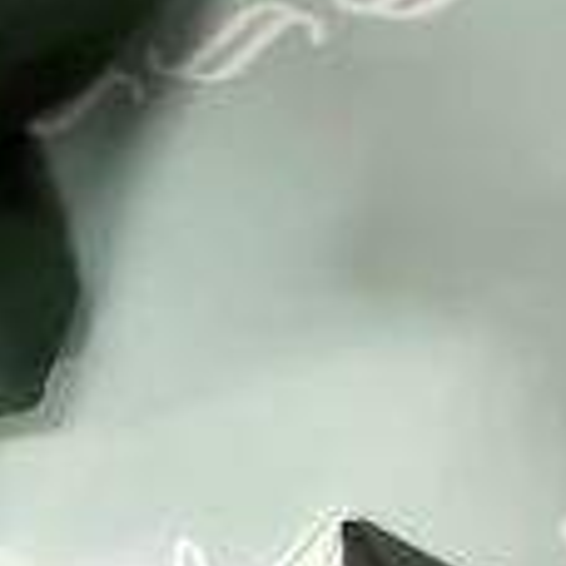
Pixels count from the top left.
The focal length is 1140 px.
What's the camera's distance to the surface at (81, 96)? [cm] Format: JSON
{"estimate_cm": 21.0}
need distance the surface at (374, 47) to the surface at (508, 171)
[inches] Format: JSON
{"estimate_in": 1.1}
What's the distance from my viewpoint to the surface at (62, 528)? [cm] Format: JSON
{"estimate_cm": 25.5}
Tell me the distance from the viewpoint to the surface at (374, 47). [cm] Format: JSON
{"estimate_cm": 18.2}
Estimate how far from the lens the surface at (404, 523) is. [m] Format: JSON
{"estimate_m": 0.217}
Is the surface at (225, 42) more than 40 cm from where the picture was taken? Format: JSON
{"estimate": false}
